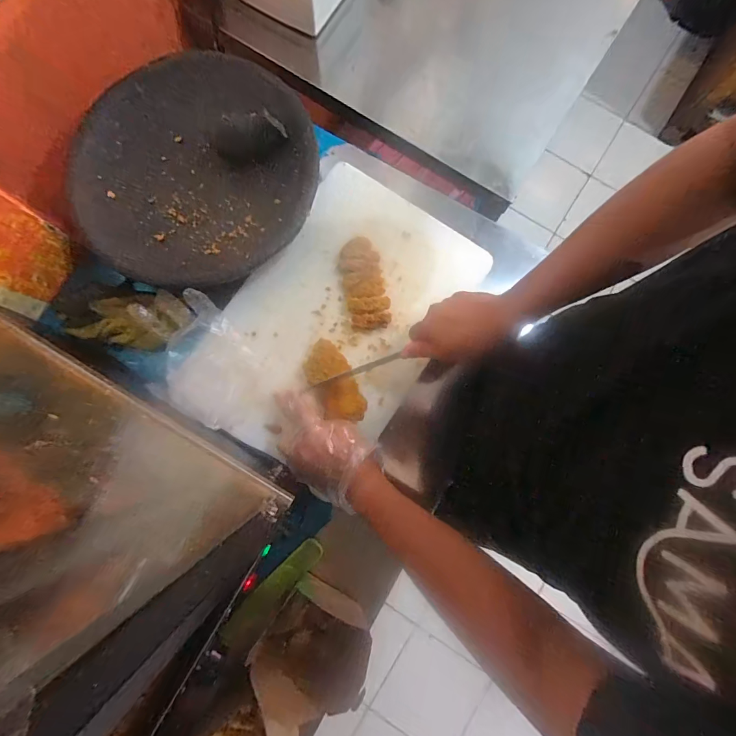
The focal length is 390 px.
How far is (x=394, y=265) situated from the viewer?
588 millimetres

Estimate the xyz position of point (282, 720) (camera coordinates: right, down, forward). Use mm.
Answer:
(-94, 389, 427)

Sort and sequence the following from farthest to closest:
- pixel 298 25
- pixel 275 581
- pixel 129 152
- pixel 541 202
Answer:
pixel 541 202 → pixel 298 25 → pixel 129 152 → pixel 275 581

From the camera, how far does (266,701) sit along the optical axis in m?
0.434

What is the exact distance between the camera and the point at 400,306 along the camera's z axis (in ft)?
1.918

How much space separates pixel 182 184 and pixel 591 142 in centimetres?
173.0

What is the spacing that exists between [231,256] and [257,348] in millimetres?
133

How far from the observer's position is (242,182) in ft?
1.852

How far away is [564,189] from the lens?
1516 mm

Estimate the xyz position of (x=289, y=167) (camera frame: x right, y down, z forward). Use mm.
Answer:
(-113, -289, 556)

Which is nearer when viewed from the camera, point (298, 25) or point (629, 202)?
point (629, 202)

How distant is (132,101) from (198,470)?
0.548 m

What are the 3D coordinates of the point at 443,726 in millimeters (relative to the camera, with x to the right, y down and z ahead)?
(247, 1173, 1263)

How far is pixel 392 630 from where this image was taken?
143.9 cm

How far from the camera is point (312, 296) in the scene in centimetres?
58.6

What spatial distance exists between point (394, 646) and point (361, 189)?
151.8 centimetres

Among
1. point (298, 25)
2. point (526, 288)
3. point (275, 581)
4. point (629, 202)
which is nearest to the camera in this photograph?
point (629, 202)

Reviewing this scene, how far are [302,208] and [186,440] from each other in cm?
34.7

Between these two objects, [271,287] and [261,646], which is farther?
[271,287]

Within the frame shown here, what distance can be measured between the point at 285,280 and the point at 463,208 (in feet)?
1.010

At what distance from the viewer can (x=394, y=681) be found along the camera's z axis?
1.315 metres

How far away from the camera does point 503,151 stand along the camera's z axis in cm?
150.2

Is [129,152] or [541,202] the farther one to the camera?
[541,202]
